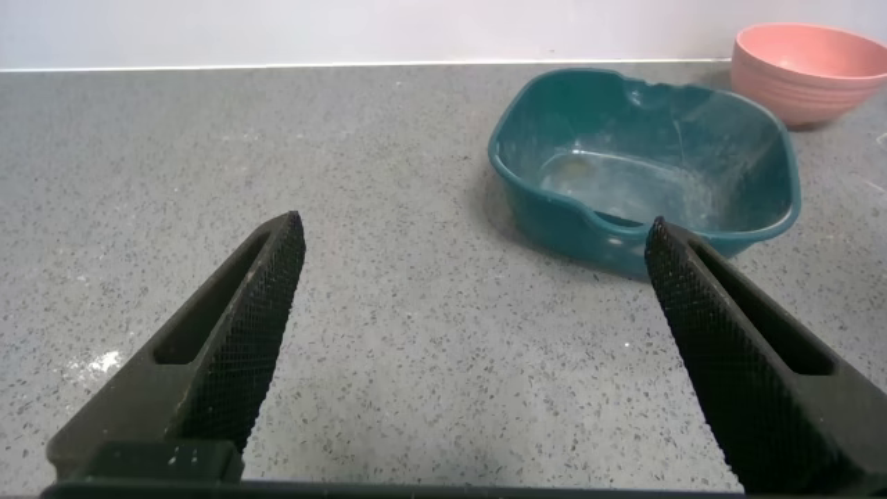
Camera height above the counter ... 260 millimetres
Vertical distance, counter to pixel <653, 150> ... 17 millimetres
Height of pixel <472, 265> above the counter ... 0 millimetres
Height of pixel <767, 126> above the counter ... 69 millimetres
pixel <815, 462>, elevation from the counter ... 189 millimetres
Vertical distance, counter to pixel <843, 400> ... 191 millimetres
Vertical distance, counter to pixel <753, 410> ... 181 millimetres
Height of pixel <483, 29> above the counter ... 37 millimetres
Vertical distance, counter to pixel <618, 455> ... 0 millimetres
